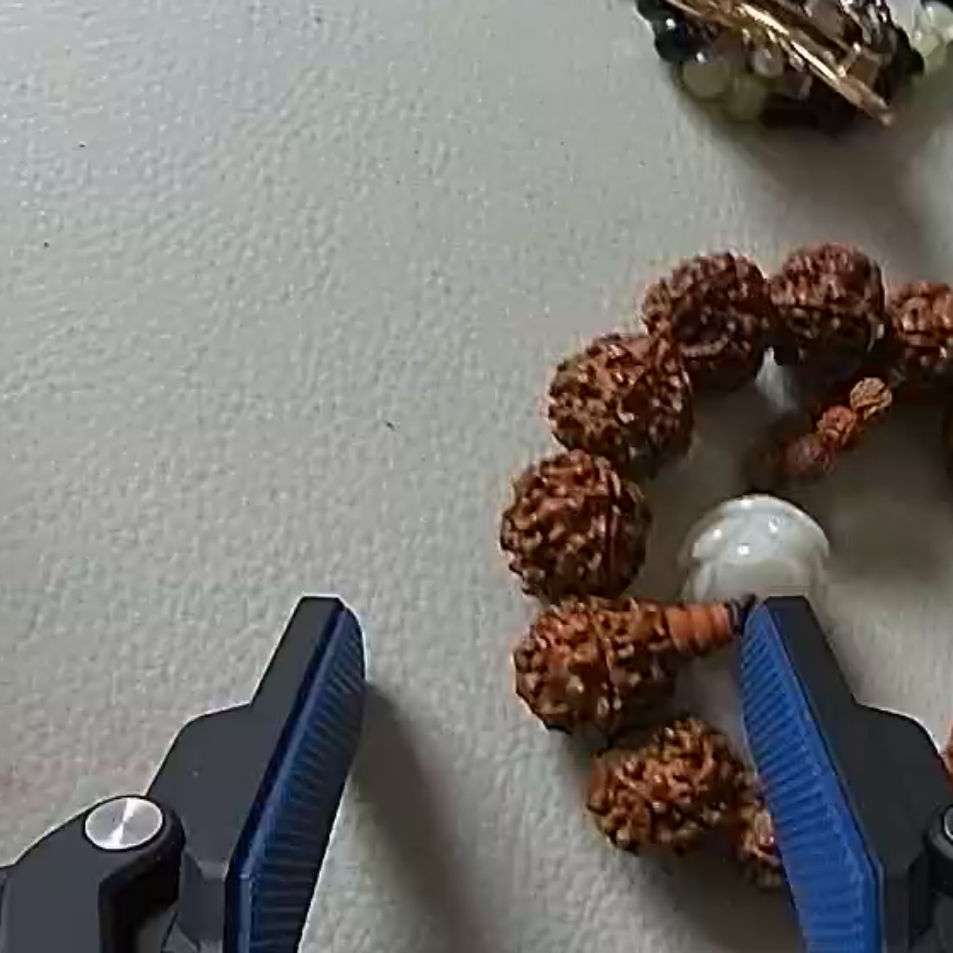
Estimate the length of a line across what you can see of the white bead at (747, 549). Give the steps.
Physical size: about 1.8 cm
Opposite edges: (684, 549), (829, 549)
Size in pixels = 829 - 684 = 145 px
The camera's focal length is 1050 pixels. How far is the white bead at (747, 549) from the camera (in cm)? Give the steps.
Distance from the camera = focal length * physical size / size in pixels = 1050 * 1.8 / 145 = 13.0 cm
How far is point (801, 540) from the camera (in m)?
0.128
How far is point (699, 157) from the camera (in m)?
0.160
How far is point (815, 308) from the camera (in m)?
0.139
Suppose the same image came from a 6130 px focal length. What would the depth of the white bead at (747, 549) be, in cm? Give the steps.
Distance from the camera = focal length * physical size / size in pixels = 6130 * 1.8 / 145 = 76.1 cm
